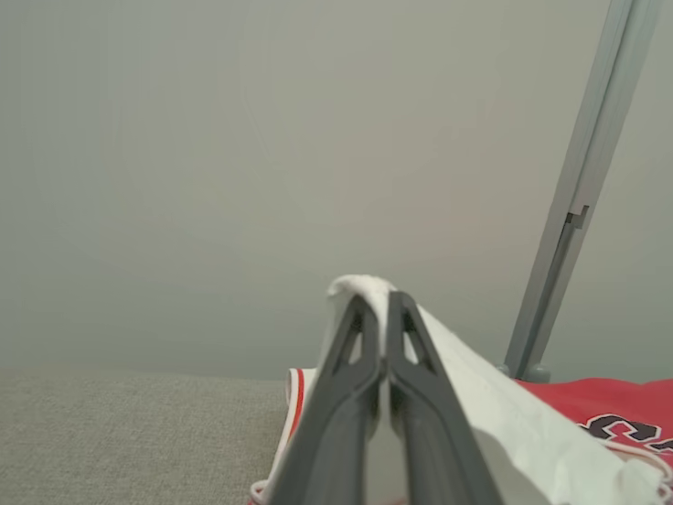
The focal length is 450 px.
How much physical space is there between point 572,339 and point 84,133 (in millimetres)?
727

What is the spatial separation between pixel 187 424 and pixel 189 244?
1.074 ft

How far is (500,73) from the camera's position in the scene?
54.1 centimetres

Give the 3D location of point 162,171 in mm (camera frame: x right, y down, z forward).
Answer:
(-205, -96, 568)

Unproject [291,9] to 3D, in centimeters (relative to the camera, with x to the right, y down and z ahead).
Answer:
(-4.8, -26.9, 51.4)

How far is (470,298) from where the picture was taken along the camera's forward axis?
0.635 meters

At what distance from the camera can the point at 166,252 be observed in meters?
0.599

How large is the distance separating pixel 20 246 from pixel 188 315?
213mm

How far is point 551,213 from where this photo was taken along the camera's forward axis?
59.9cm

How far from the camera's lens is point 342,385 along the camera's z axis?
77 millimetres

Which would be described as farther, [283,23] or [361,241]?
[361,241]

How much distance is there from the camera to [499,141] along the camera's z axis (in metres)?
0.566

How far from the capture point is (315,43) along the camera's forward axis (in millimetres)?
526

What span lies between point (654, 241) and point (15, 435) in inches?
29.86

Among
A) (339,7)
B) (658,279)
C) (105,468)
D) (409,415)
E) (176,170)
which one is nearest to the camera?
(409,415)

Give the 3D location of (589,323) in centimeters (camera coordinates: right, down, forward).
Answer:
(39.9, 11.2, 65.9)

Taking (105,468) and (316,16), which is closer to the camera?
(105,468)

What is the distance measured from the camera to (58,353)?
639 millimetres

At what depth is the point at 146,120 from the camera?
548mm

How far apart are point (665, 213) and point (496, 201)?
26.4cm

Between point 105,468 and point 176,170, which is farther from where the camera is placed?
point 176,170

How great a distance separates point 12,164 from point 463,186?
0.541 meters

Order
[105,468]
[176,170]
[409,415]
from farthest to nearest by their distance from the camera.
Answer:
[176,170] > [105,468] > [409,415]
